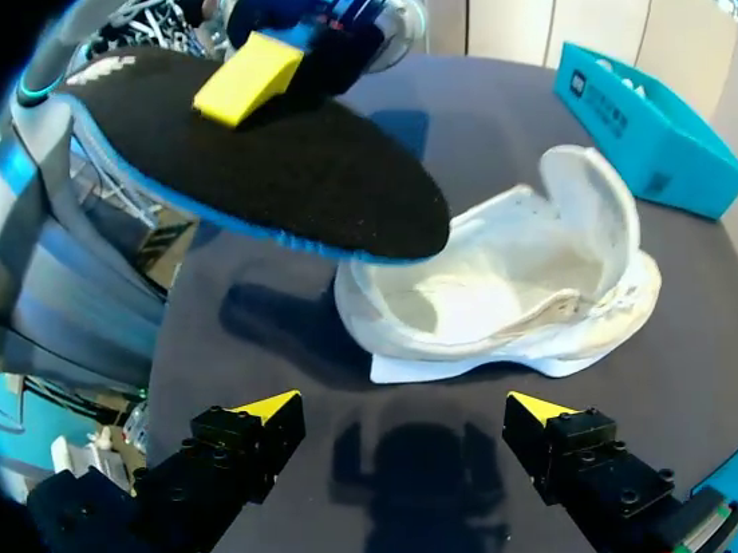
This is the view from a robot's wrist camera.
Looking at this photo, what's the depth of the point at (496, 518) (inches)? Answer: 5.6 inches
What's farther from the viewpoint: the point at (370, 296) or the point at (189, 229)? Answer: the point at (189, 229)
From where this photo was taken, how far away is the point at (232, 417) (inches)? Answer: 2.9 inches
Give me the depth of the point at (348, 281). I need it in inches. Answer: 5.6 inches
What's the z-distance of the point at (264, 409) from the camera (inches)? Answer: 3.3 inches
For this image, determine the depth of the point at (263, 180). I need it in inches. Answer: 2.8 inches
